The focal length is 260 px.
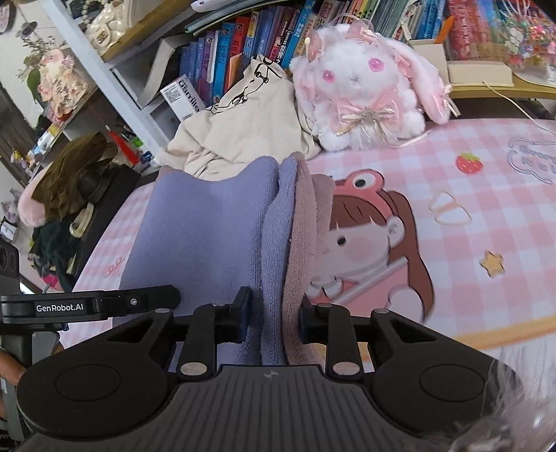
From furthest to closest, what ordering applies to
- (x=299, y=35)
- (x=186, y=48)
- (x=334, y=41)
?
(x=186, y=48)
(x=299, y=35)
(x=334, y=41)

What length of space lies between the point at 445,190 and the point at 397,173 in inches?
2.54

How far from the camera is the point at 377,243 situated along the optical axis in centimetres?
23.7

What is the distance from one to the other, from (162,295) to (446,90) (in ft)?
1.319

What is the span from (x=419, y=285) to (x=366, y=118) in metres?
0.216

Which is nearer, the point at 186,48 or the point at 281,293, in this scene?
the point at 281,293

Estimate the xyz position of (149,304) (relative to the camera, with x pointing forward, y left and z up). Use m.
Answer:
(0.145, 0.075, -0.045)

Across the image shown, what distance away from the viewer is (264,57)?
377mm

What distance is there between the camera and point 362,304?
206 mm

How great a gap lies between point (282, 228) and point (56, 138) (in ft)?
3.220

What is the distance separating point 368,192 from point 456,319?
173mm

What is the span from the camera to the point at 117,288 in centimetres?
38.8

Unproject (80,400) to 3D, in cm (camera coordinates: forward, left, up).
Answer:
(3.6, 4.1, -3.7)

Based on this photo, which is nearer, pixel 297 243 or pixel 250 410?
pixel 250 410

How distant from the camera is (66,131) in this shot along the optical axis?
619 millimetres

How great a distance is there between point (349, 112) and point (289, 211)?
8.86 inches

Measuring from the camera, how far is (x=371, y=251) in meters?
0.234

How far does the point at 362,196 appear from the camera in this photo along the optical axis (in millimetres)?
282

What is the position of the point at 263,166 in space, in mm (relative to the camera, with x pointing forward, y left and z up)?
(186, 4, 48)

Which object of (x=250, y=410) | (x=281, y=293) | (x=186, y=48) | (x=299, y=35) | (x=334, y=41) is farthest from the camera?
(x=186, y=48)

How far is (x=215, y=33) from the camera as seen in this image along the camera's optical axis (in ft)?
1.195

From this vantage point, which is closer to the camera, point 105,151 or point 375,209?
point 375,209

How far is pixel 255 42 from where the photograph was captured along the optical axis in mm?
367
